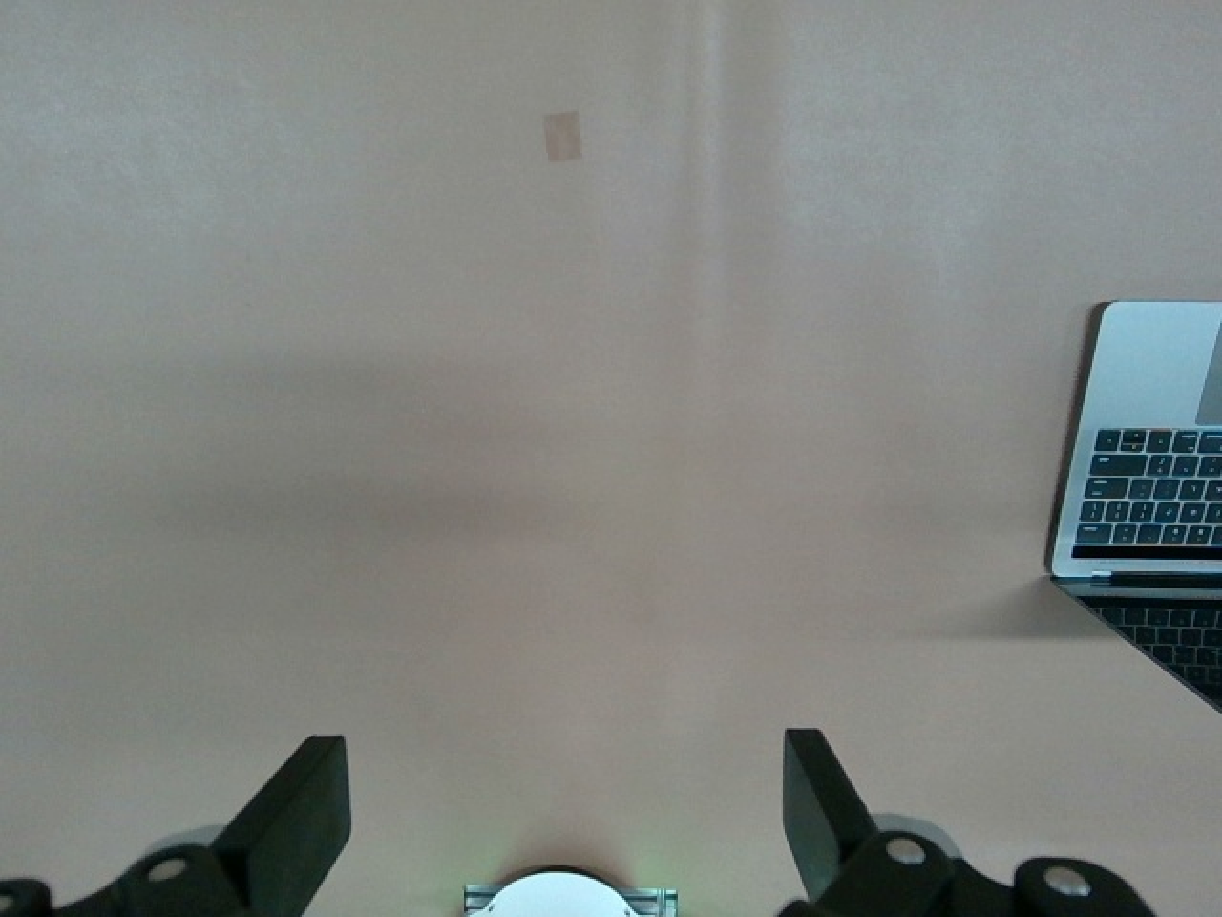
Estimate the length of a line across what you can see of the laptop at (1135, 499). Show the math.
True size ≈ 23.9 cm
Edges: (1135, 300), (1135, 644)
Size in pixels = 644 - 300 = 344 px
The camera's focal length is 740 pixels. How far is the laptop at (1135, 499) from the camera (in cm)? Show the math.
Distance = focal length · true size / size in pixels = 740 · 23.9 / 344 = 51.4 cm
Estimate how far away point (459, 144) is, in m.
0.483
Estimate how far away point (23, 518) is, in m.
0.567
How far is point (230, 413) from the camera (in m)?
0.539
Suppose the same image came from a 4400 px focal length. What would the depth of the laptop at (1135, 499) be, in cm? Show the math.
Distance = focal length · true size / size in pixels = 4400 · 23.9 / 344 = 305.7 cm
